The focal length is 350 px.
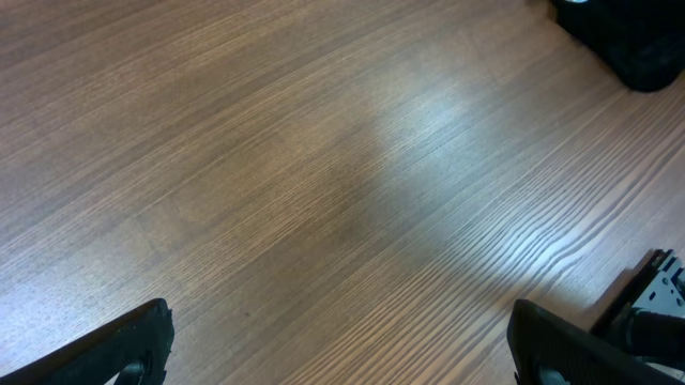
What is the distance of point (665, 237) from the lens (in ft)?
1.75

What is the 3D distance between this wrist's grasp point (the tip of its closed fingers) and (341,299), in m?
0.30

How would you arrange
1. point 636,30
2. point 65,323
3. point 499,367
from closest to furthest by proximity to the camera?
point 65,323 < point 499,367 < point 636,30

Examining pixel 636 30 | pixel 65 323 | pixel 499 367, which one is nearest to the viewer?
pixel 65 323

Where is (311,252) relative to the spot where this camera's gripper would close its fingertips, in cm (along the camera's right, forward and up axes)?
(-3.4, 28.8, -3.2)

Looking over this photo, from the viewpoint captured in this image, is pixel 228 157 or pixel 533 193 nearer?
pixel 228 157

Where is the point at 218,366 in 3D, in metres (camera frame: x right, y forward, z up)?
(-0.124, 0.343, -0.172)

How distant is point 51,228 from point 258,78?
0.25 metres

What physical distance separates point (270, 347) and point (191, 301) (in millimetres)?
93

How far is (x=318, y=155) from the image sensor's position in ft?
1.31

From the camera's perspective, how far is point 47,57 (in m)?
0.34

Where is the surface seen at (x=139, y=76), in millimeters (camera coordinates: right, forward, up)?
(-212, 358, 122)

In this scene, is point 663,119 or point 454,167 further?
point 663,119

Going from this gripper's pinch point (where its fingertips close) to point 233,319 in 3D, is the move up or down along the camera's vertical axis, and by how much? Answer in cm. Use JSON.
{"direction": "down", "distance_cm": 9.5}

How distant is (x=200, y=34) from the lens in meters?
0.38

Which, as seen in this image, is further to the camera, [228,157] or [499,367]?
[499,367]

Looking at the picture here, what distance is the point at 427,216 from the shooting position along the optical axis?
16.81 inches

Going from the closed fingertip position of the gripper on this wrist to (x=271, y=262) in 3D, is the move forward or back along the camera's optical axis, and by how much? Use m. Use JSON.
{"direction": "forward", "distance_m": 0.274}

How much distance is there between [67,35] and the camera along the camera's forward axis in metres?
0.34

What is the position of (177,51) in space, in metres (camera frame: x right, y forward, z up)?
(-0.179, 0.371, 0.153)

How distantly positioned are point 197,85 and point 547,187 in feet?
1.54

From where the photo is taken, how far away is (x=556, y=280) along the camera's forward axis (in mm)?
468

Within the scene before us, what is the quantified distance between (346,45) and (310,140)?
0.433 ft

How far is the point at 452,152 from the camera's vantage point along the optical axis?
44.9 cm

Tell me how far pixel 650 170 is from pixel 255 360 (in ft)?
2.11

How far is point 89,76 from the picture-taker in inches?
13.57

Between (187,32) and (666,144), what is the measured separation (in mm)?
731
